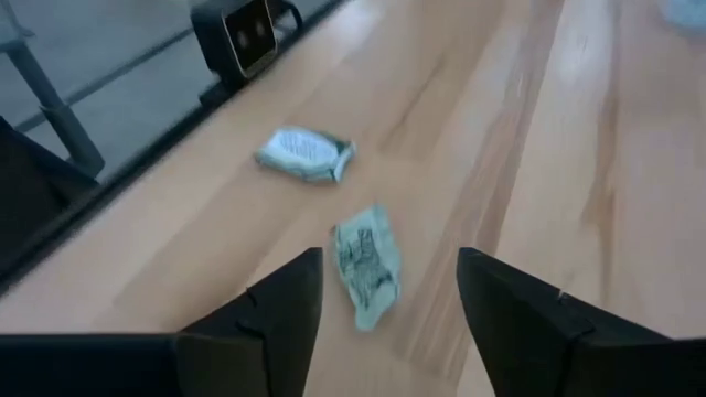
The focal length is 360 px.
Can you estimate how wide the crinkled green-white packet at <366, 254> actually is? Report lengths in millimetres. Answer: 27 millimetres.
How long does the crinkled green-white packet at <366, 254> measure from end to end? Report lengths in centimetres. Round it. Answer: 4 centimetres.
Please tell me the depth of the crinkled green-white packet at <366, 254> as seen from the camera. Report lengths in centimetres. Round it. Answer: 15 centimetres.
